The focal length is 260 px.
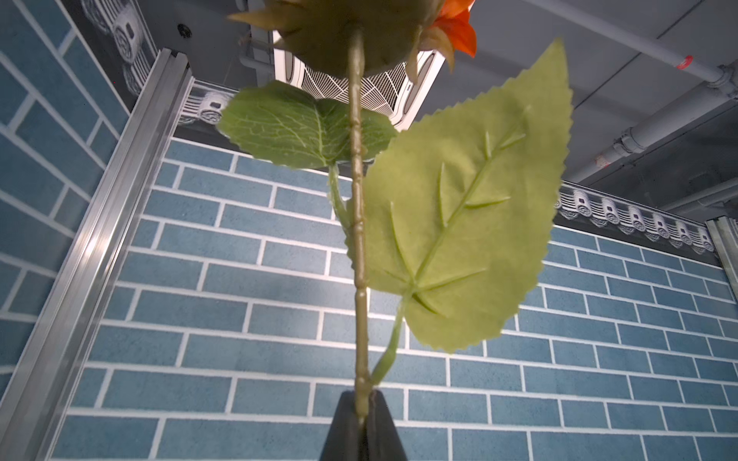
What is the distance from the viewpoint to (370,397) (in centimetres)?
8.7

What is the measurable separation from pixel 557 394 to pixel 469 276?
456 mm

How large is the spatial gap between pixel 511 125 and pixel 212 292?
346 millimetres

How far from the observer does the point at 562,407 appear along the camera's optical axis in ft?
1.28

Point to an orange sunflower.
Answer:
(358, 239)

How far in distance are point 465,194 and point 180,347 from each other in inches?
13.60

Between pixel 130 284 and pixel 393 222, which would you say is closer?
pixel 393 222

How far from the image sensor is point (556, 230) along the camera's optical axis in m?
0.50

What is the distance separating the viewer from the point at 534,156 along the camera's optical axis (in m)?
0.08

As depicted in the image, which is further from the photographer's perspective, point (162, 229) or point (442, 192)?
point (162, 229)

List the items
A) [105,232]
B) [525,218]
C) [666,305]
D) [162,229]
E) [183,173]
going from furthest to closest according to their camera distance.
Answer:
1. [666,305]
2. [183,173]
3. [162,229]
4. [105,232]
5. [525,218]

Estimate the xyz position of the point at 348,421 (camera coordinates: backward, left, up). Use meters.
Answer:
(-0.076, 0.004, -0.048)

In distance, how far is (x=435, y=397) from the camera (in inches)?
13.73

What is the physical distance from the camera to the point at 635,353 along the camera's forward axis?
458 millimetres

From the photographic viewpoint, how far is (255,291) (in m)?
0.33

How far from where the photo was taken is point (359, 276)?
81 millimetres

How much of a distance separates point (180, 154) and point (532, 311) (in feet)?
1.92

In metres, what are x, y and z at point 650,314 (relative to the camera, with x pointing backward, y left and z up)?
(-0.497, -0.559, -0.121)
